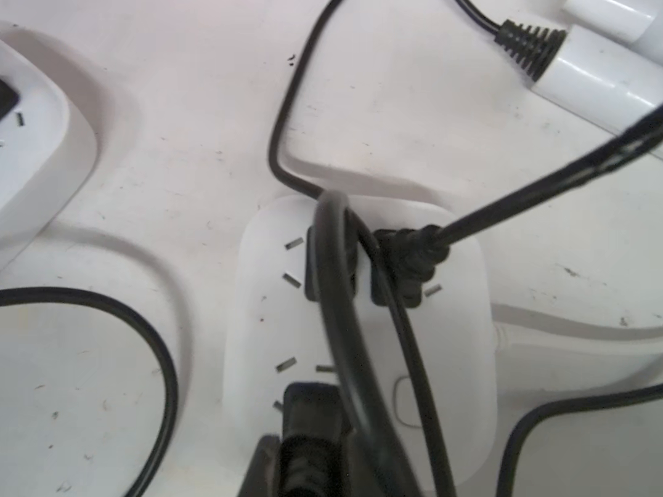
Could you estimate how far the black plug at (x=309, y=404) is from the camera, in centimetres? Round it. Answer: 10 cm from the camera.
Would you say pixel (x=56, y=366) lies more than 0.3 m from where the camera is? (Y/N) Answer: N
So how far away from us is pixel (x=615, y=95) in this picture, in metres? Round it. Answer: 0.20 m or so.
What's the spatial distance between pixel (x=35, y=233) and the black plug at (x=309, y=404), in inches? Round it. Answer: About 6 in.
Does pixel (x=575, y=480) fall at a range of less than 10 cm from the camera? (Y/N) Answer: N
